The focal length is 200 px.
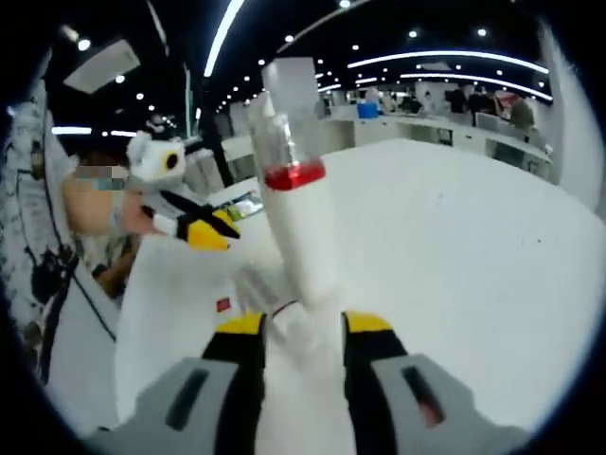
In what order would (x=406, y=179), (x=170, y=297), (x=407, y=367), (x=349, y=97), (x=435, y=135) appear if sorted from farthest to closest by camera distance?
(x=349, y=97), (x=435, y=135), (x=406, y=179), (x=170, y=297), (x=407, y=367)

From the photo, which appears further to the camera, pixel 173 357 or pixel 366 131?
pixel 366 131

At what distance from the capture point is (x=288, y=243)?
0.143 m

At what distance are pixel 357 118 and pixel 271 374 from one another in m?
3.089

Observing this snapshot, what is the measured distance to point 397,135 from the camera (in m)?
2.092

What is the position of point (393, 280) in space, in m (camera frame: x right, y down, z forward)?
(0.098, 0.058, 0.197)

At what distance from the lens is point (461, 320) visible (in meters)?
0.129

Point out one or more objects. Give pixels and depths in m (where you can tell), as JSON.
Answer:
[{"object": "clear cap", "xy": [294, 140]}, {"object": "red label", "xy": [222, 306], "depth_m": 0.201}]

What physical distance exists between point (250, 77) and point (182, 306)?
5342 millimetres

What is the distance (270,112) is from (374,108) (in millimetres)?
2901

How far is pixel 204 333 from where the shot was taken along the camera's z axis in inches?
6.69

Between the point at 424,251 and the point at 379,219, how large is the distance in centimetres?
10.1

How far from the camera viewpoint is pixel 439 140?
2227 millimetres

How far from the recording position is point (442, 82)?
2473mm

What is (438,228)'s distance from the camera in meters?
0.256

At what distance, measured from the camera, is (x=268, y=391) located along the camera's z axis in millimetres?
115

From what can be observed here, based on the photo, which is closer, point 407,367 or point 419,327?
point 407,367

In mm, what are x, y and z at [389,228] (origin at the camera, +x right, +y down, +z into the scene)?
(128, 2, 279)
